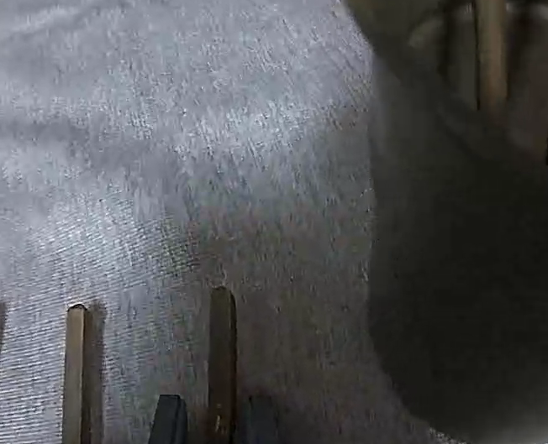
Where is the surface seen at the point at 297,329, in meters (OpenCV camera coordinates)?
(0.006, 0.028, 0.131)

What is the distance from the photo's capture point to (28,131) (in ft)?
0.62

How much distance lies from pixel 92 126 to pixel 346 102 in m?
0.09

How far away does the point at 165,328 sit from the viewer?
0.14 meters

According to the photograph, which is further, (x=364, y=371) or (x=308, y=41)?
(x=308, y=41)

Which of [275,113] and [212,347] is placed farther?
[275,113]

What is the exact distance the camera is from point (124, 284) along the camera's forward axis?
146 mm

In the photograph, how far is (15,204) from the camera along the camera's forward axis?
0.17 metres

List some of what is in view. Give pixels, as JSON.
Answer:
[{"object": "dark perforated metal holder", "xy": [495, 321]}]

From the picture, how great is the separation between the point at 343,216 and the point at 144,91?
93 millimetres

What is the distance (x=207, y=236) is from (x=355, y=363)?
5.7cm

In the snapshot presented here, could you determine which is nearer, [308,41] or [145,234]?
[145,234]

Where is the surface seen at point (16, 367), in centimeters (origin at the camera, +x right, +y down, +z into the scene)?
(-7.6, 4.3, 13.6)

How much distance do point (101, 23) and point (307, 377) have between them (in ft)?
0.61

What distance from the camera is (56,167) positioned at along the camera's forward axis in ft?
0.58

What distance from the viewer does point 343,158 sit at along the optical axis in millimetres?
157

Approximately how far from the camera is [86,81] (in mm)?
198

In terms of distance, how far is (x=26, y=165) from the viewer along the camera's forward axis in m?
0.18
